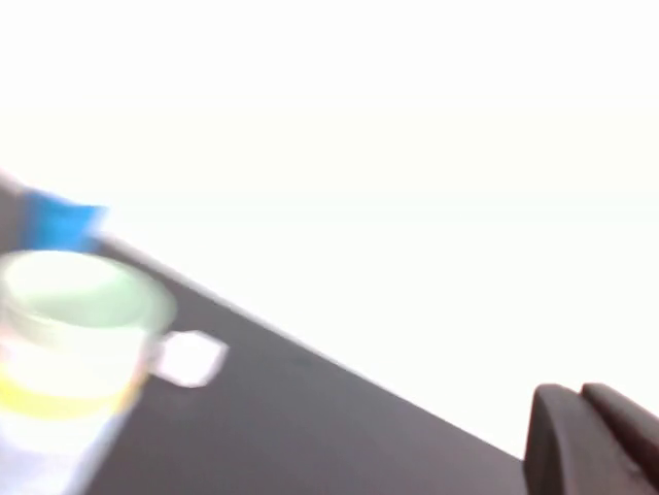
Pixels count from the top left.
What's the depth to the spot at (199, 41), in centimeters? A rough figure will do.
It's 58 centimeters away.
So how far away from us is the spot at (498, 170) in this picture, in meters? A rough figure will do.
About 0.51 meters from the camera.
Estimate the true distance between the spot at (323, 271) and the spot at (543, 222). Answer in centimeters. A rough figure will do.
About 20 centimeters apart.
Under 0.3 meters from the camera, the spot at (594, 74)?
nope
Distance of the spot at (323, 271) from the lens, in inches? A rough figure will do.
It's roughly 23 inches from the lens.
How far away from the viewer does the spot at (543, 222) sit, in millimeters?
That's 505 millimeters.
